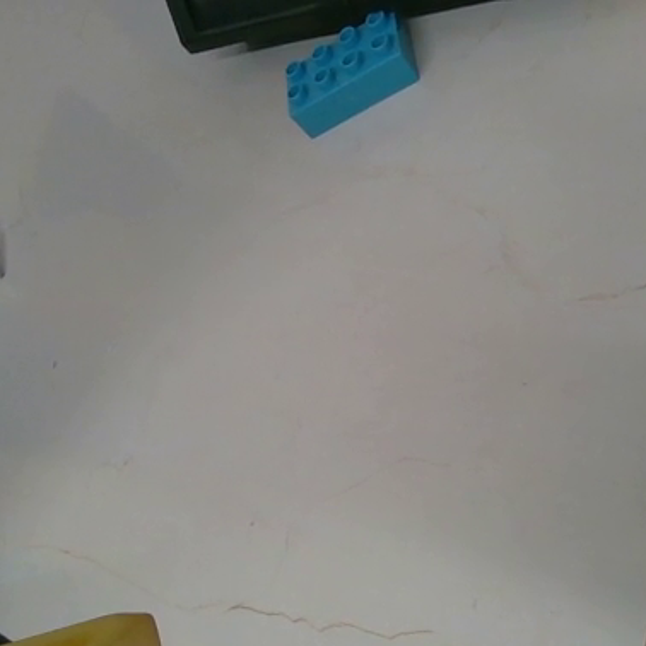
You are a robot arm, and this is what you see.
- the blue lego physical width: 3 centimetres.
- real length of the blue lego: 6 centimetres.
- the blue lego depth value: 31 centimetres.
